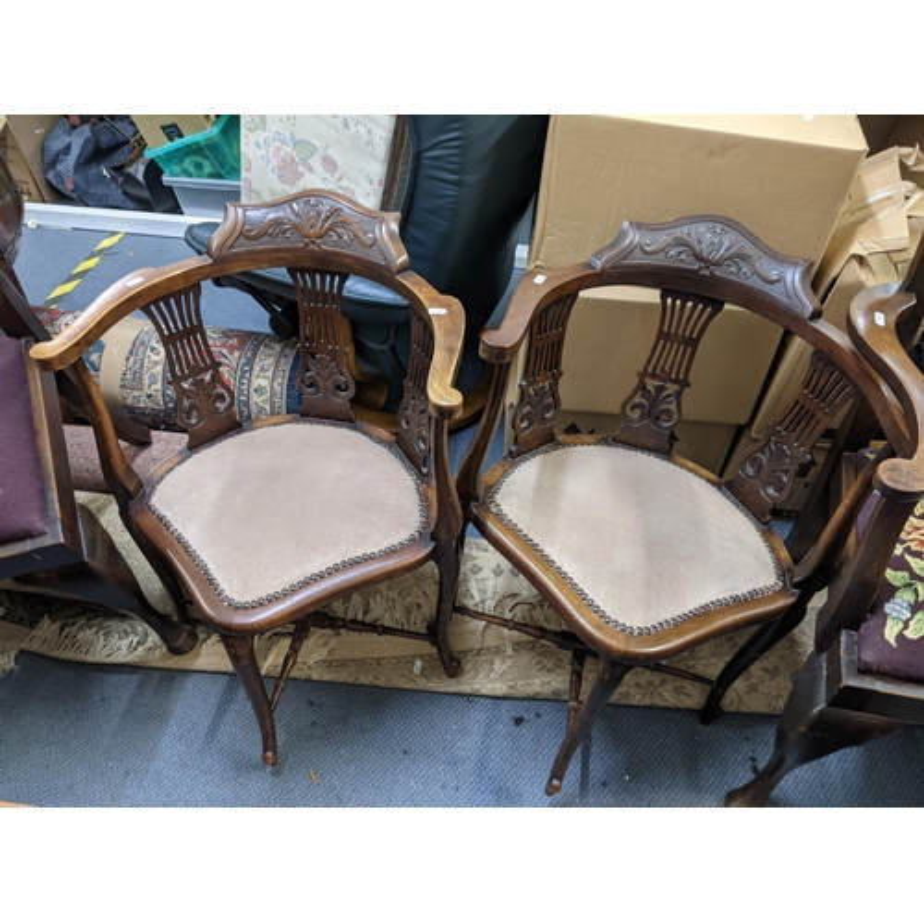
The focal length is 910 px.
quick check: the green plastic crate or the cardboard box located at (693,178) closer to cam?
The closer one is the cardboard box.
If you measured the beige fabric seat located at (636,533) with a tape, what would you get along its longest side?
About 1.4 feet.
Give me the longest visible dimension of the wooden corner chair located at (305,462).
That's around 2.6 feet.
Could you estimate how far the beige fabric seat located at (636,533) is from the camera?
Around 4.2 feet.
